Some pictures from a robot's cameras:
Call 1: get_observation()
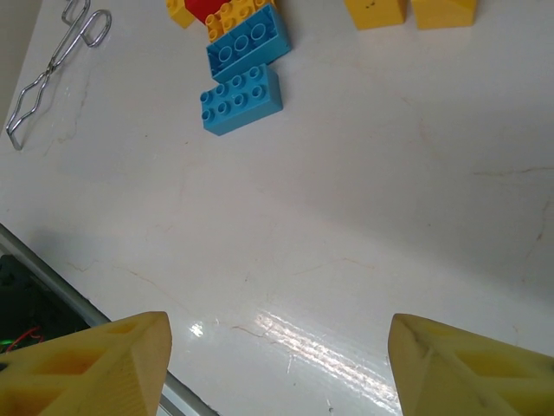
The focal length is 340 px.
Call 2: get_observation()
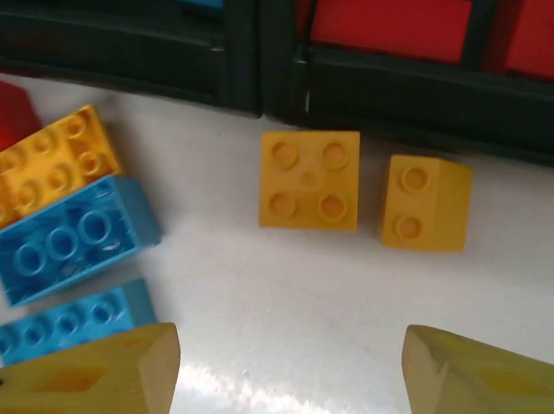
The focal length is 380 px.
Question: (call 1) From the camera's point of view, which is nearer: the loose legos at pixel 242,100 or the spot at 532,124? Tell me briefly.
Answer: I'd say the spot at 532,124.

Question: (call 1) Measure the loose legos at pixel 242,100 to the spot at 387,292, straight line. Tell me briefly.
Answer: They're about 165 millimeters apart.

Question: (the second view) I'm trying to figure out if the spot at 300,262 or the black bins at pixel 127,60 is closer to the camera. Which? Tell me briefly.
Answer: The black bins at pixel 127,60 sits closer.

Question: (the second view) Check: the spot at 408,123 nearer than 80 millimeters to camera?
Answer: no

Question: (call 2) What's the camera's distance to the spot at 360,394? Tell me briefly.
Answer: Somewhere near 155 millimeters.

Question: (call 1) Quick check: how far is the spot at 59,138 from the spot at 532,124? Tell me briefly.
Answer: ~481 millimeters

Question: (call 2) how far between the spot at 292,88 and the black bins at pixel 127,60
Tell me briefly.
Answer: Close to 60 millimeters.

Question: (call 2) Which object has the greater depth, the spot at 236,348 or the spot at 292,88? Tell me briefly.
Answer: That's the spot at 236,348.

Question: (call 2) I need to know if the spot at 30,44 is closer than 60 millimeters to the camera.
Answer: no

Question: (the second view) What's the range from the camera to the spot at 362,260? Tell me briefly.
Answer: 154 millimeters, roughly.

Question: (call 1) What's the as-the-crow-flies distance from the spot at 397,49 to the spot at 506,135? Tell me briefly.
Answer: Estimated: 86 millimeters.

